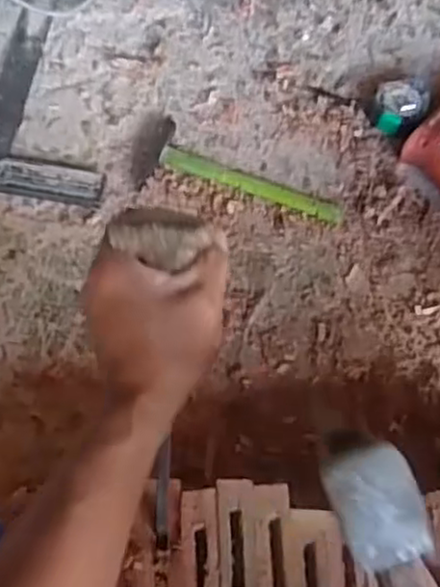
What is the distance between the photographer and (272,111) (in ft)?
2.81

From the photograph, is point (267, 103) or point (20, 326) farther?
point (267, 103)

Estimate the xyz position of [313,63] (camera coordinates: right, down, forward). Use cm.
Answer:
(11.5, -28.5, 89.3)

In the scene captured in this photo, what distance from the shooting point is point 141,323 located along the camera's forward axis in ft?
1.29

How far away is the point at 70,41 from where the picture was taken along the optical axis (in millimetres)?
883

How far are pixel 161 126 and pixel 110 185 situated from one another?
10.3 centimetres

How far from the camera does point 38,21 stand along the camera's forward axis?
890 millimetres

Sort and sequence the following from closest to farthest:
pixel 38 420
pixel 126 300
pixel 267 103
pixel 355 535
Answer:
1. pixel 355 535
2. pixel 126 300
3. pixel 38 420
4. pixel 267 103

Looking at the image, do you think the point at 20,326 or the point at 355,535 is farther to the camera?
the point at 20,326

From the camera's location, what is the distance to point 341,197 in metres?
0.81

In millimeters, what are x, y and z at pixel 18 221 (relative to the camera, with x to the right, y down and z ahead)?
(-225, -79, 772)

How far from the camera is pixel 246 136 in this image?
84.4 cm

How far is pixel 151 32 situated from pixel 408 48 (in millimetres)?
326

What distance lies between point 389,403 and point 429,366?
62mm

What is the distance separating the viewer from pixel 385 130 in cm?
84.0

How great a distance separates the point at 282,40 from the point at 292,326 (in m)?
0.39

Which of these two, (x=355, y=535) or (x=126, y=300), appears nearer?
(x=355, y=535)

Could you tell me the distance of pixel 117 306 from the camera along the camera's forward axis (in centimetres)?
39.6

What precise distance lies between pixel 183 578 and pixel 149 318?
0.23 metres

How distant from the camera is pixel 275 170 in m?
0.83

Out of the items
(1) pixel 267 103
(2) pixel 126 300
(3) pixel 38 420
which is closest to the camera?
(2) pixel 126 300

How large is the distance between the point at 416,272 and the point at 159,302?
1.532 feet

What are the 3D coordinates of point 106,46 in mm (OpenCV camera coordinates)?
(-143, -305, 883)
